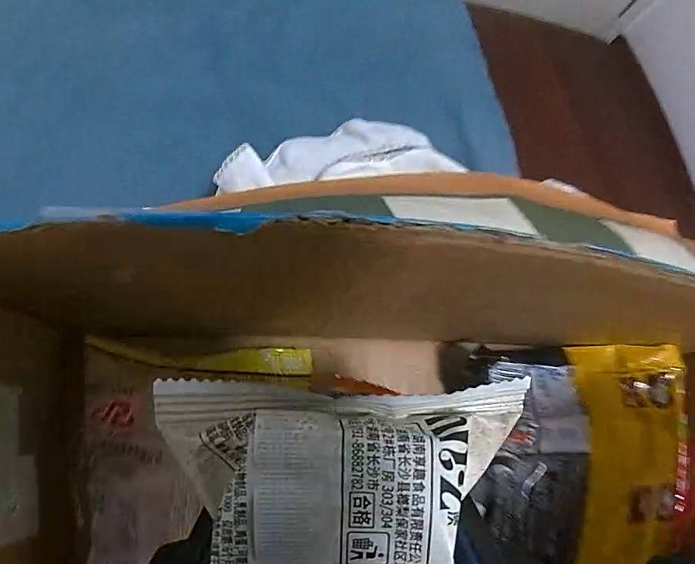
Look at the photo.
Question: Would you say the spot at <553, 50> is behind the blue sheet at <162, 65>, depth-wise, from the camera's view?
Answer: yep

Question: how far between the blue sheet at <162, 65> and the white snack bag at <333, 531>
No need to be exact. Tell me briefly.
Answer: The distance is about 69 cm.

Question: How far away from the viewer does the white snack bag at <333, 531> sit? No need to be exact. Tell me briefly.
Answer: Looks like 8 cm.

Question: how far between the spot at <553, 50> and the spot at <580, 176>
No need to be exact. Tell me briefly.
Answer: About 56 cm, straight-line.

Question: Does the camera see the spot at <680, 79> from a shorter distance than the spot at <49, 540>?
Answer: nope

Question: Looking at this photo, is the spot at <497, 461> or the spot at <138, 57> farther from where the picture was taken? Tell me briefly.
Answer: It's the spot at <138, 57>.

